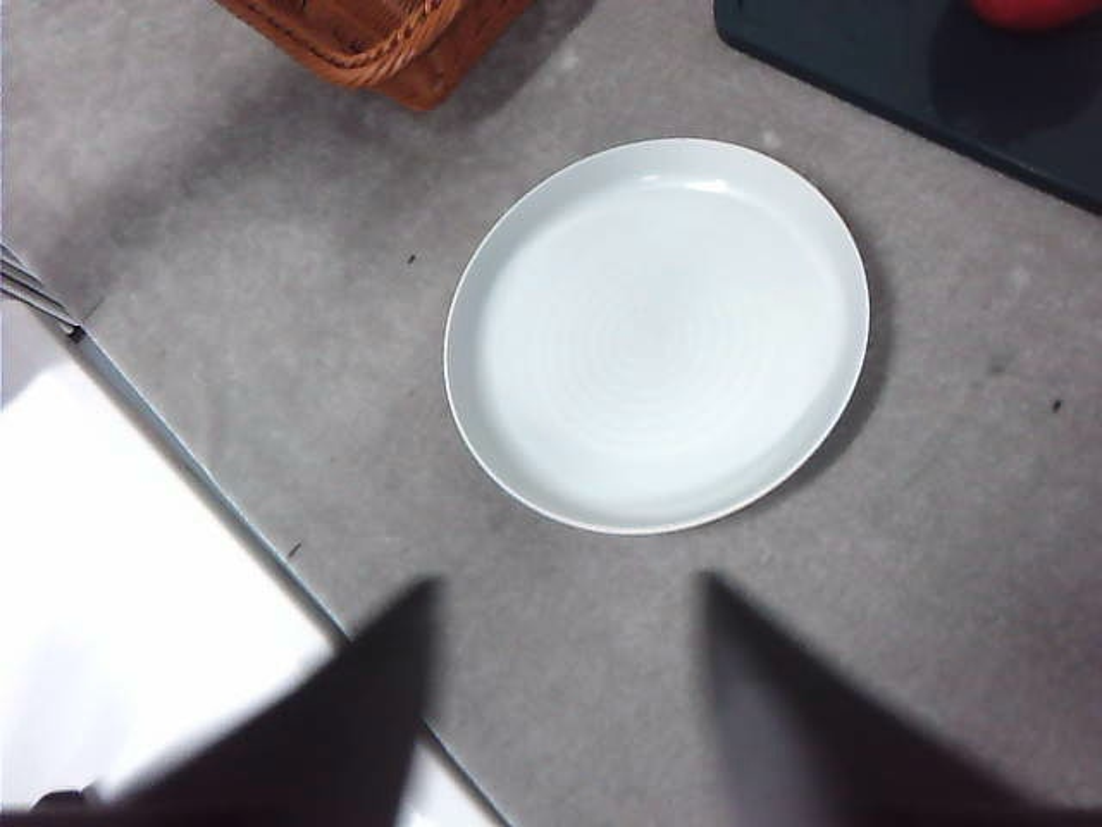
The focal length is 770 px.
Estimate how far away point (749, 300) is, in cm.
34.0
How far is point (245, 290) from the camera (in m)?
0.437
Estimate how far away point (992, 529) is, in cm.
28.6
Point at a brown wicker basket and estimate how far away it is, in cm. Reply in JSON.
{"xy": [410, 50], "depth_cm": 37.6}
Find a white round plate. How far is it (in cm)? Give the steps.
Pixel: (656, 336)
Endpoints: (446, 336), (865, 336)
Size in pixels = 865 - 446 = 419 px
True size ≈ 18.3 cm
Distance from the camera = focal length * true size / size in pixels = 770 * 18.3 / 419 = 33.6 cm
